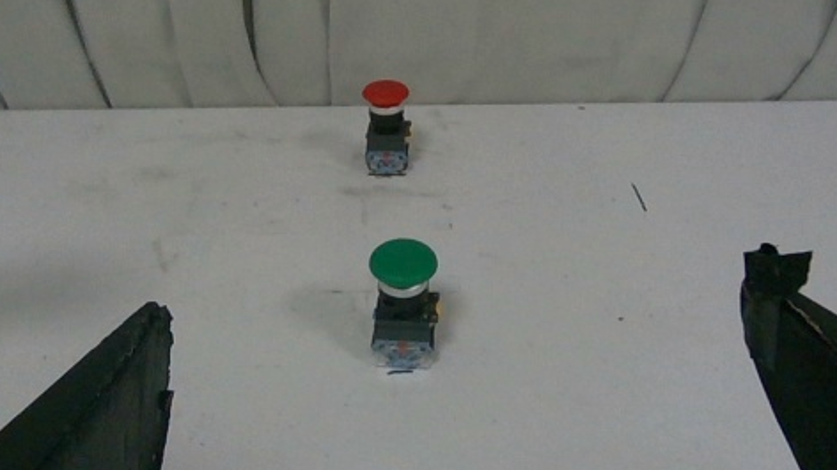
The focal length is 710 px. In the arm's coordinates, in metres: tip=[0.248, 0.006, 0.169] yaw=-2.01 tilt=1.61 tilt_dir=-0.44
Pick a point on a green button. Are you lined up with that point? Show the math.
Green button: pixel (401, 307)
Spot straight below the gripper: below the picture
Offset right in the picture ≈ 0.002 m
Offset up in the picture ≈ 0.233 m
Picture right, in the arm's axes = (cos(yaw), sin(yaw)) = (cos(-2.01), sin(-2.01)) = (-0.425, -0.905)
Picture up, in the arm's axes = (-sin(yaw), cos(yaw)) = (0.905, -0.425)
Move = offset right × picture right + offset up × picture up = 0.002 × (-0.425, -0.905) + 0.233 × (0.905, -0.425) = (0.210, -0.101) m
Goal = tip + move = (0.248, 0.006) + (0.210, -0.101) = (0.458, -0.095) m
Length of the move = √(0.210² + (-0.101)²) = 0.233 m
Lined up (within 0.02 m)? 0.233 ≥ 0.02, so no
